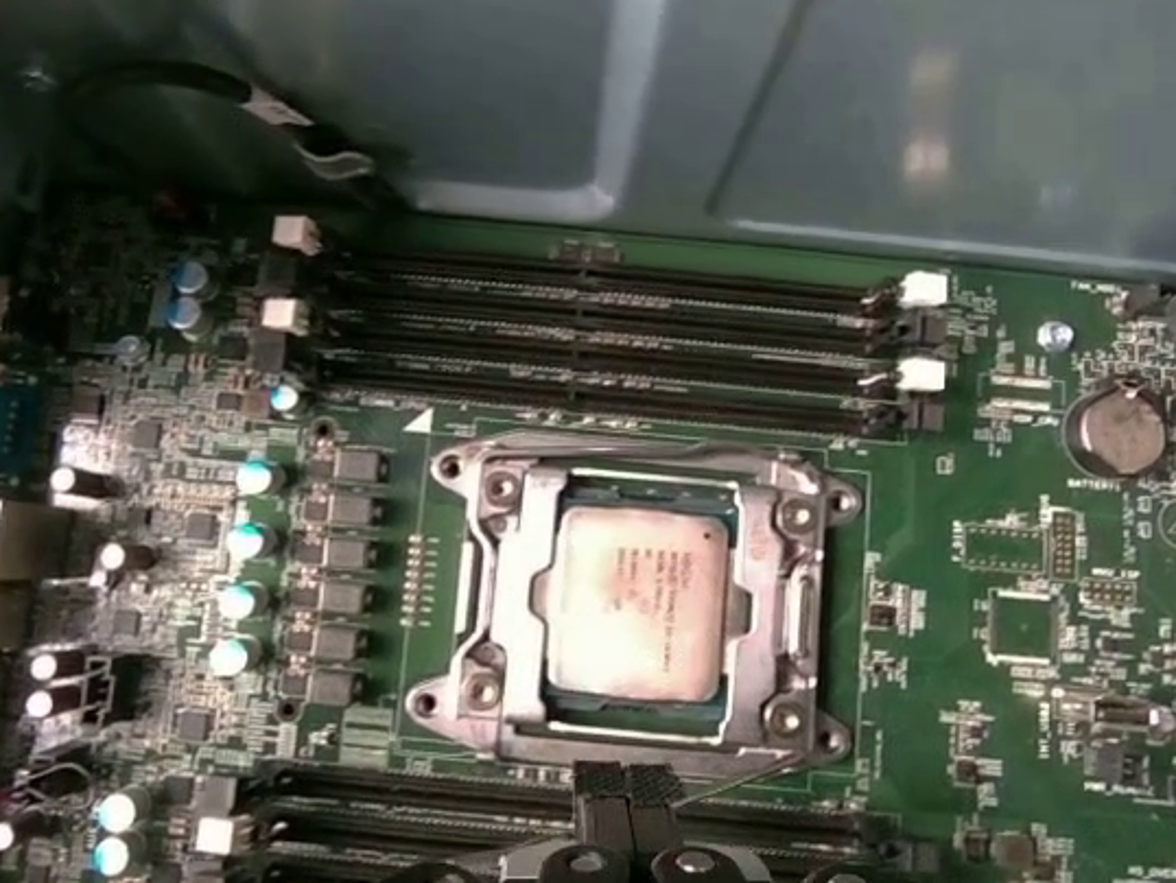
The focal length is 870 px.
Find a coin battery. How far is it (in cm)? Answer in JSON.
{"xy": [1111, 427], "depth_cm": 20.6}
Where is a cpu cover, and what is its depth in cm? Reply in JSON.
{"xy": [490, 595], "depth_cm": 20.0}
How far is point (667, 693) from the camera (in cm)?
19.5
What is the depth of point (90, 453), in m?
0.209
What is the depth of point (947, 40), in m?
0.135
